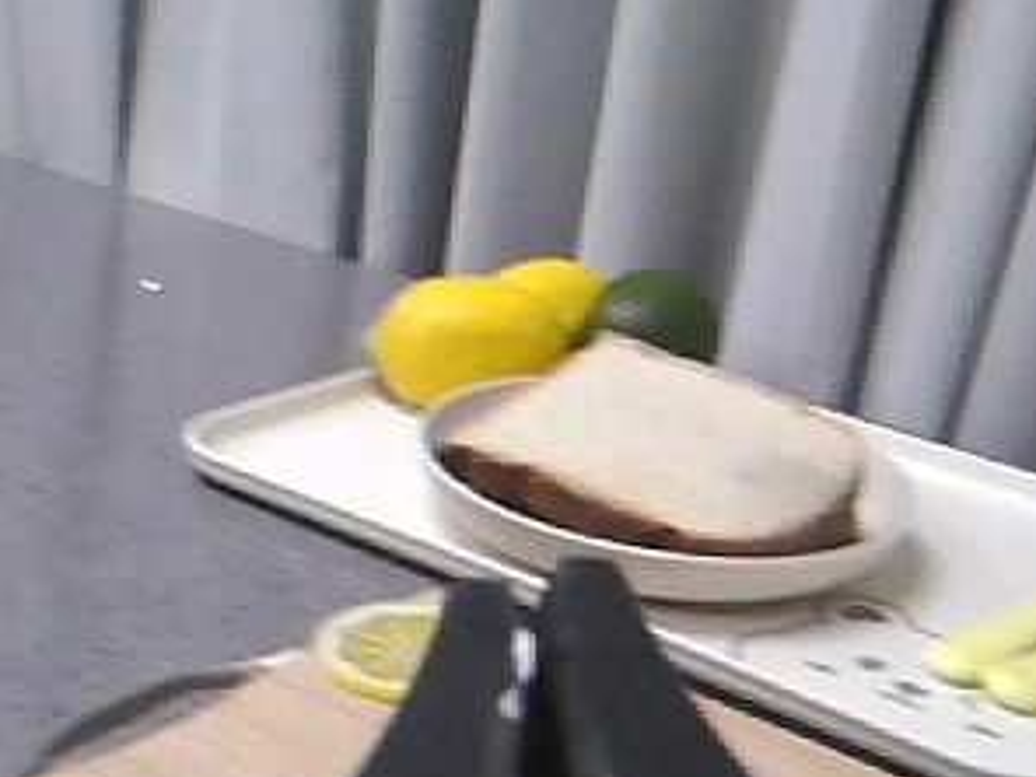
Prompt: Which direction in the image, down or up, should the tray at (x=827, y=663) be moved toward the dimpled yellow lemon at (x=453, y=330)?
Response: up

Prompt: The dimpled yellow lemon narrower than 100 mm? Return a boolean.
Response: true

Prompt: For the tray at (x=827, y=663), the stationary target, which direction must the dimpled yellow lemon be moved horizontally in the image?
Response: right

